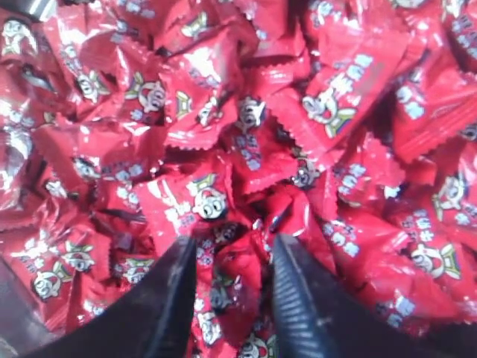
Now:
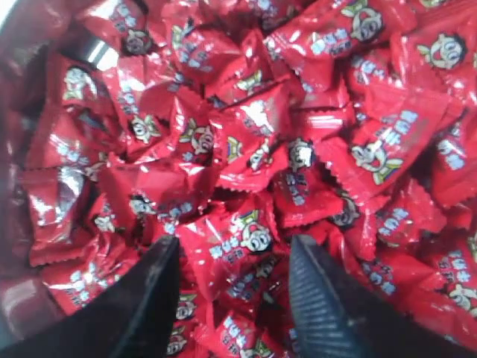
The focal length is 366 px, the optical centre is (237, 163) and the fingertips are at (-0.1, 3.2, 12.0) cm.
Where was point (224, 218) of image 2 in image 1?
[179, 182]
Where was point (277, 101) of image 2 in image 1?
[224, 47]
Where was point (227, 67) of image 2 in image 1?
[171, 11]
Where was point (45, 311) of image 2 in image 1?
[5, 280]
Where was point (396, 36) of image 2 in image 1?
out of view
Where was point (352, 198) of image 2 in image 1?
[308, 155]
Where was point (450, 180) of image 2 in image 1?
[410, 131]
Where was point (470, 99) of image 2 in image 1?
[434, 40]
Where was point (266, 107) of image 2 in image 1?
[212, 54]
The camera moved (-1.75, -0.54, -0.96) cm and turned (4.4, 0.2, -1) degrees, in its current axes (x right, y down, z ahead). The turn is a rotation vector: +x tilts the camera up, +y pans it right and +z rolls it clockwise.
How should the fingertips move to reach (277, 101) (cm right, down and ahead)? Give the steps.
Match in image 1: (224, 47)
Lens distortion: small
Corrected for the turn = (224, 47) rotated by (-4.4, -0.2, 1) degrees = (225, 77)
Disparity in x = 225 − 277 = -52 px
Pixels from centre = 225 − 237 = -12 px
Depth = (focal length × move right − pixels from centre × move ahead) ÷ disparity = (366 × (-1.75) − (-12) × (-0.96)) ÷ (-52) = (-640.5 − 11.52) ÷ (-52) = -652.02 ÷ (-52) = 12.5 cm
Right of the camera = (x − centre x) × depth ÷ focal length = (277 − 237) × 12.5 ÷ 366 = 1.4 cm
Down from the camera = (y − centre y) × depth ÷ focal length = (101 − 163) × 12.5 ÷ 366 = -2.1 cm
Offset = (right, down, depth) − fingertips = (1.4, -2.1, 12.5) − (-0.1, 3.2, 12.0) = (1.5, -5.3, 0.5) cm
Between the fingers? no
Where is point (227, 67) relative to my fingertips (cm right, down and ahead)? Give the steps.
Match in image 1: (171, 11)
Lens distortion: small
Corrected for the turn = (171, 11) rotated by (-4.4, -0.2, 1) degrees = (174, 42)
Disparity in x = 174 − 227 = -53 px
Pixels from centre = 174 − 237 = -63 px
Depth = (focal length × move right − pixels from centre × move ahead) ÷ disparity = (366 × (-1.75) − (-63) × (-0.96)) ÷ (-53) = (-640.5 − 60.48) ÷ (-53) = -700.98 ÷ (-53) = 13.2 cm
Right of the camera = (x − centre x) × depth ÷ focal length = (227 − 237) × 13.2 ÷ 366 = -0.4 cm
Down from the camera = (y − centre y) × depth ÷ focal length = (67 − 163) × 13.2 ÷ 366 = -3.5 cm
Offset = (right, down, depth) − fingertips = (-0.4, -3.5, 13.2) − (-0.1, 3.2, 12.0) = (-0.3, -6.7, 1.2) cm
Between the fingers? no
